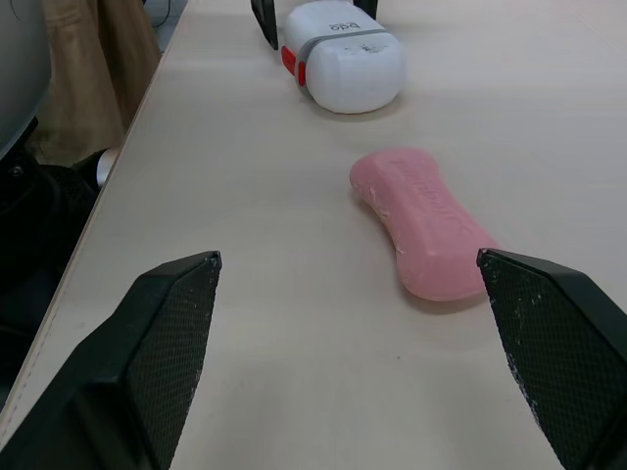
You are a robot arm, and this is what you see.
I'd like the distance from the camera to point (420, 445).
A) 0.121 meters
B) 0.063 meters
A) 0.121 meters
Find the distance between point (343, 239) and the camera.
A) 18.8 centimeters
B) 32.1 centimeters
A) 18.8 centimeters
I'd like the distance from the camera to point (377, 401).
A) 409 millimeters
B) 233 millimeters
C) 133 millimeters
C) 133 millimeters
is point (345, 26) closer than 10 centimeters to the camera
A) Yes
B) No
B) No
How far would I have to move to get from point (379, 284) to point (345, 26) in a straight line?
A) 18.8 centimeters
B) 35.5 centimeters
A) 18.8 centimeters
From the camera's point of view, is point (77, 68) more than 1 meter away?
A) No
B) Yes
A) No
